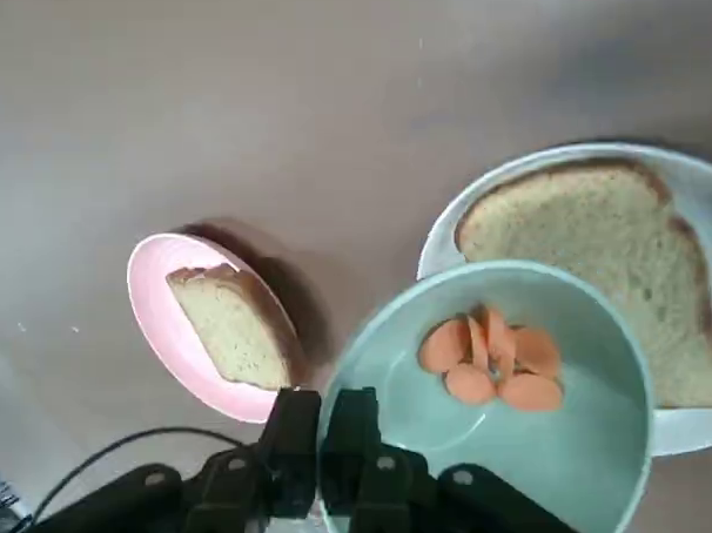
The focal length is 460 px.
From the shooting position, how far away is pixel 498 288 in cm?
16.0

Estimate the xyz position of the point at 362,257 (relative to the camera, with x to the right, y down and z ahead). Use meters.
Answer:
(0.004, -0.006, 0.315)

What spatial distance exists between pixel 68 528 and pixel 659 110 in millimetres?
248

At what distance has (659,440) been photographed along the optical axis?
0.25m

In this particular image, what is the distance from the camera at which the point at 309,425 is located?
122mm

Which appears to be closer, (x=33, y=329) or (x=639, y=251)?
(x=639, y=251)

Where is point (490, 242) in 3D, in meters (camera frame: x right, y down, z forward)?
(0.070, -0.013, 0.238)

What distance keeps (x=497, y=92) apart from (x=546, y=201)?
0.06 m

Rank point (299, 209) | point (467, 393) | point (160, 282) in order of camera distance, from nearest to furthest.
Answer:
point (467, 393), point (299, 209), point (160, 282)

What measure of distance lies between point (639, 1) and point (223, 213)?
0.956 feet

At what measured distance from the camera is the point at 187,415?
0.56 meters

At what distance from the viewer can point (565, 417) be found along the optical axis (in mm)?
172

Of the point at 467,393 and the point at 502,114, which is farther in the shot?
the point at 502,114

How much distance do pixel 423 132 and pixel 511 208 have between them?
0.07m

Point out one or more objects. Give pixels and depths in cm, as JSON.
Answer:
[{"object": "pale green bowl", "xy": [542, 453], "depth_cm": 17.3}]

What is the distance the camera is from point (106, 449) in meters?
0.78

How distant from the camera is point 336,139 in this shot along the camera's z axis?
0.28m

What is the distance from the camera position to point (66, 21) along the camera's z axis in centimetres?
35.2
